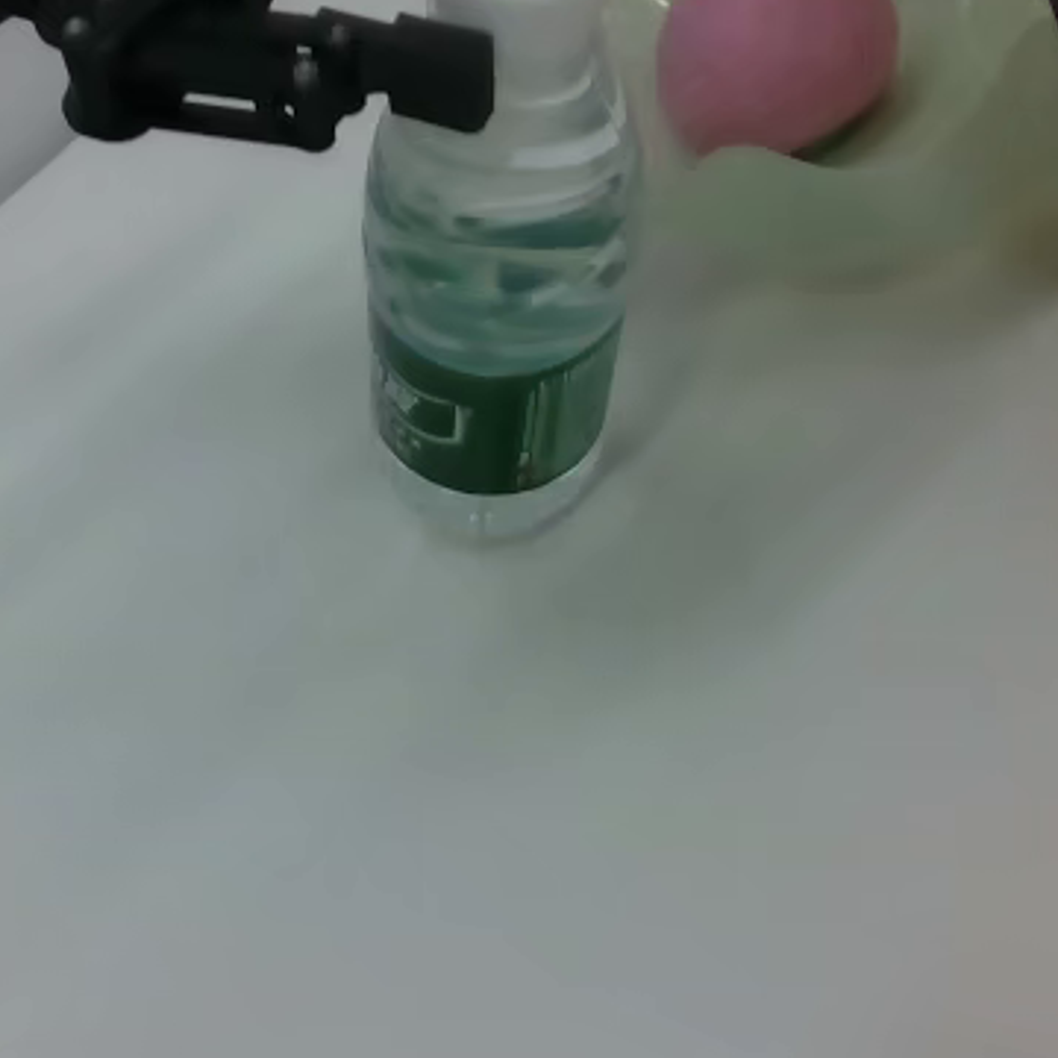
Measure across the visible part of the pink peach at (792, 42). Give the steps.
Actual size ≈ 6.4 cm
Edges: (656, 42), (900, 42)
Apparent size = 900 - 656 = 244 px
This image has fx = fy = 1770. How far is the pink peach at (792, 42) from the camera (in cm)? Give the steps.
Depth = focal length × actual size / apparent size = 1770 × 6.4 / 244 = 46.4 cm
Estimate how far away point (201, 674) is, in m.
0.49
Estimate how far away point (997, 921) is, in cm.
30.7
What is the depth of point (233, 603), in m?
0.51
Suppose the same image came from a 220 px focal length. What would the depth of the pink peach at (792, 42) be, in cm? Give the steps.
Depth = focal length × actual size / apparent size = 220 × 6.4 / 244 = 5.8 cm
